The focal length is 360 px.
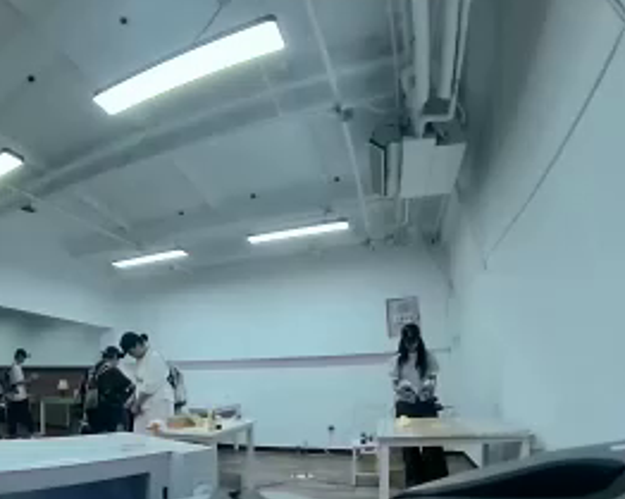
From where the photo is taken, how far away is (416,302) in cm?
534.2

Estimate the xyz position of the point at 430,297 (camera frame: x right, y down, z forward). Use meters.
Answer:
(1.743, 0.661, 5.346)

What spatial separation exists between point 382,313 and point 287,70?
3.564 m

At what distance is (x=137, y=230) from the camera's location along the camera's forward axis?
4992 mm

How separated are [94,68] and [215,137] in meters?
1.258

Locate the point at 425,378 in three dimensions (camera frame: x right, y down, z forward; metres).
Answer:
(1.074, 1.139, 3.204)

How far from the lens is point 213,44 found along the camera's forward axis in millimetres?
1877

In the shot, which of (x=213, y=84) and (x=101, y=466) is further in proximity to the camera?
(x=213, y=84)

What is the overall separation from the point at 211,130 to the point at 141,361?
2.283 meters

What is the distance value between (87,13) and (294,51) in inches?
63.37

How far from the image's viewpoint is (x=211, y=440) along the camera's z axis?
224.6 centimetres

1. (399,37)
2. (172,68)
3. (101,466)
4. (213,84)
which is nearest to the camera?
(101,466)

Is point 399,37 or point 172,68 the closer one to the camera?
point 172,68

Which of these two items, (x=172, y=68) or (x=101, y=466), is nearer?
(x=101, y=466)

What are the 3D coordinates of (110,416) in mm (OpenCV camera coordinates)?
(-1667, 1388, 2479)

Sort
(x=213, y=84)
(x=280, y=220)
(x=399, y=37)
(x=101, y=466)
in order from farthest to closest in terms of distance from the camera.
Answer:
(x=280, y=220) → (x=213, y=84) → (x=399, y=37) → (x=101, y=466)

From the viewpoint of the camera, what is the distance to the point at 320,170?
4.264 m

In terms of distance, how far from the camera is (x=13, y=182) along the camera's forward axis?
11.471 ft

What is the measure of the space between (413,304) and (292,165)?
270.0 cm

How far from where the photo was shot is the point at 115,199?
4.271m

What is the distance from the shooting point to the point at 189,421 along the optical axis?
8.112ft

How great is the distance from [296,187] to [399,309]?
7.609 feet

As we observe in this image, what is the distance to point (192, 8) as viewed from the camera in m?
2.432
